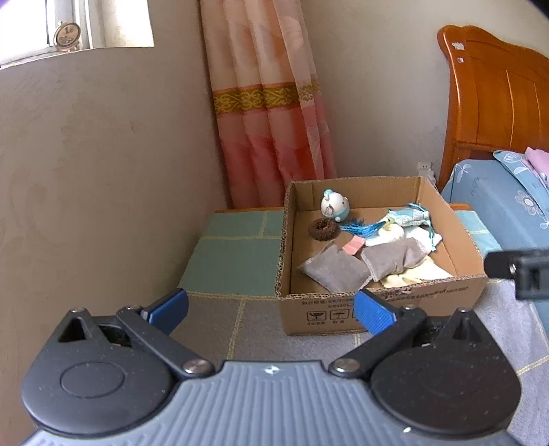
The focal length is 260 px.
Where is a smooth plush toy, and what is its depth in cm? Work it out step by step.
Location: (334, 206)
Endpoints: (329, 217), (340, 193)
Size in the image = sqrt((340 - 329)**2 + (217 - 193)**2) = 26 px
Actual size ~ 4.3 cm
Depth = focal length * actual size / size in the image = 260 * 4.3 / 26 = 43.0 cm
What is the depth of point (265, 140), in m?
0.67
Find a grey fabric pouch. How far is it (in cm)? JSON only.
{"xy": [336, 270], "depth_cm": 31.2}
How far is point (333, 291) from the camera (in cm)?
30.2
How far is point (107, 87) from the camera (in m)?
0.23
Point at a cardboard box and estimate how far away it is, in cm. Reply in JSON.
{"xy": [309, 310], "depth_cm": 25.0}
